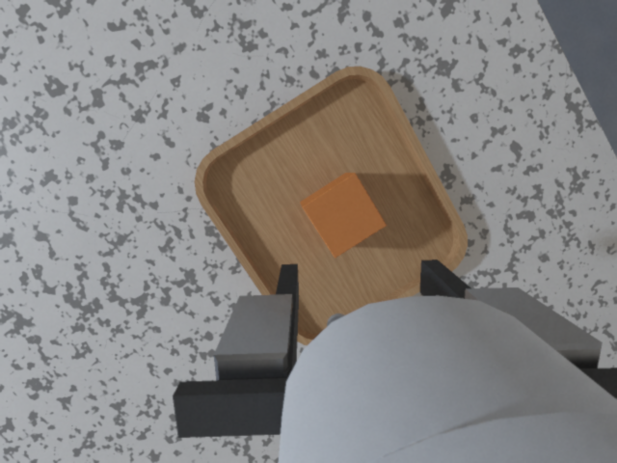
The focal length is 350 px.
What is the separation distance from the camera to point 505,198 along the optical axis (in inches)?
12.10

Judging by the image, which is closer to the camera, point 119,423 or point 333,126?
point 333,126

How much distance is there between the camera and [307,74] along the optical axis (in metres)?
0.28

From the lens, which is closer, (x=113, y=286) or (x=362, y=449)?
(x=362, y=449)

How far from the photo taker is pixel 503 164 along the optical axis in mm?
302

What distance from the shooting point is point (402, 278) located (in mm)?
310

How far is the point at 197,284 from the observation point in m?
0.30

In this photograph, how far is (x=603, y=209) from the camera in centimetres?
31.5

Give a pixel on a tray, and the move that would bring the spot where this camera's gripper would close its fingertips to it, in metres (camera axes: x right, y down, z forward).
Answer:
[307, 160], offset (-0.024, -0.079, 0.128)

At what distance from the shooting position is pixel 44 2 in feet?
0.86

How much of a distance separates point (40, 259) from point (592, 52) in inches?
31.83

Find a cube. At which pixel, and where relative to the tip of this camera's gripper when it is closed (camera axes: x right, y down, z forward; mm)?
(343, 213), offset (2, -34, 92)

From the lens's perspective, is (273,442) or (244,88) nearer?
(244,88)

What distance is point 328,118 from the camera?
0.28 m

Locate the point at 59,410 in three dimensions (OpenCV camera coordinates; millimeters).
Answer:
(-223, 160, 314)

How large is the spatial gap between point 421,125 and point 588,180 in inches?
6.26

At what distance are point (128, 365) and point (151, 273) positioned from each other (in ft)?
0.29

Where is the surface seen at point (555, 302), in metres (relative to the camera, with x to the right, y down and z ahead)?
(0.230, 0.066, 0.327)

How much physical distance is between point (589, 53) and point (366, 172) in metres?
0.56
